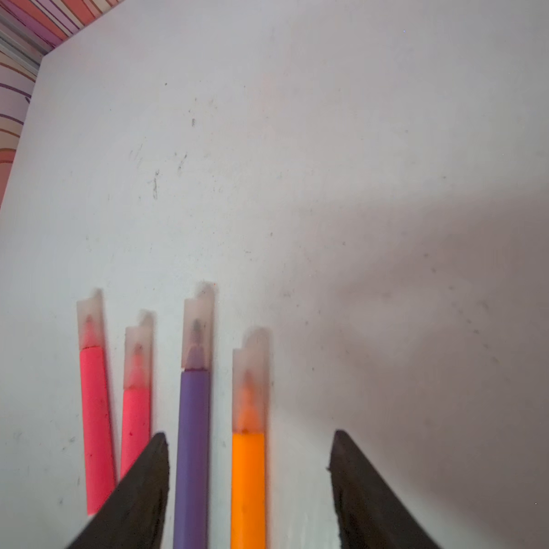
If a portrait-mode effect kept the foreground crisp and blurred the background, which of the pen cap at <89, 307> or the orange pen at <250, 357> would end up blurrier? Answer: the pen cap
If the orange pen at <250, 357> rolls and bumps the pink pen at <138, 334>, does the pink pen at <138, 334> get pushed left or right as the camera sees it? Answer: left
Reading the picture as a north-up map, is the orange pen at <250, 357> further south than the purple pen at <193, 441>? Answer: no
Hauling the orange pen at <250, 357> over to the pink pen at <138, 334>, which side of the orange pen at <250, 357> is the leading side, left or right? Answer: left
